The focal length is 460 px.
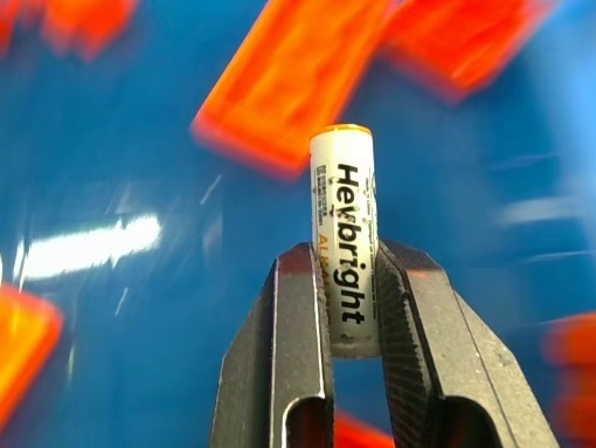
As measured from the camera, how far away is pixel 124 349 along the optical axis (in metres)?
0.12

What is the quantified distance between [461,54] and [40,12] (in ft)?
0.46

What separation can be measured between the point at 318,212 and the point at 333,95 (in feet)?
0.17

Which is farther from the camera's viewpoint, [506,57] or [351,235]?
[506,57]

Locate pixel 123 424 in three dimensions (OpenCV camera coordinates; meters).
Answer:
(-0.045, 0.052, 0.116)

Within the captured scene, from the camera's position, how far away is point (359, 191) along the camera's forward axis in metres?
0.10

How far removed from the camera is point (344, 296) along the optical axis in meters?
0.09

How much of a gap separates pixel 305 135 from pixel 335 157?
0.119ft

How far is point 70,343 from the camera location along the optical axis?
0.12 meters

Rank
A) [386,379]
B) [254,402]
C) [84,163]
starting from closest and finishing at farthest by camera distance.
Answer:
[254,402], [386,379], [84,163]

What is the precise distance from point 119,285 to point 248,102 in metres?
0.07

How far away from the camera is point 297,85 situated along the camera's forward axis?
0.14 metres

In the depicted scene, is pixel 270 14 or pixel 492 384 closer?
pixel 492 384

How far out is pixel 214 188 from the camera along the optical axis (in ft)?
0.45

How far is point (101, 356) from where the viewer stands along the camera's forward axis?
12.2cm

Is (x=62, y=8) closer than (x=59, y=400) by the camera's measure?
No

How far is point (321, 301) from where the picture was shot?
7.6cm

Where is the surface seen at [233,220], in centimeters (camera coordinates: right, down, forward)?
(-1.9, -0.1, 13.6)

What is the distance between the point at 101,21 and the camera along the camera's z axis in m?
0.15

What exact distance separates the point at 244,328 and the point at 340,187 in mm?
38

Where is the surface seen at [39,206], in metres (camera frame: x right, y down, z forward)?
(-0.080, -0.005, 0.138)

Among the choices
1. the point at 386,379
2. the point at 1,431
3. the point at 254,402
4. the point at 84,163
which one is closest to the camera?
the point at 254,402

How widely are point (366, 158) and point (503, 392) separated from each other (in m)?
0.06
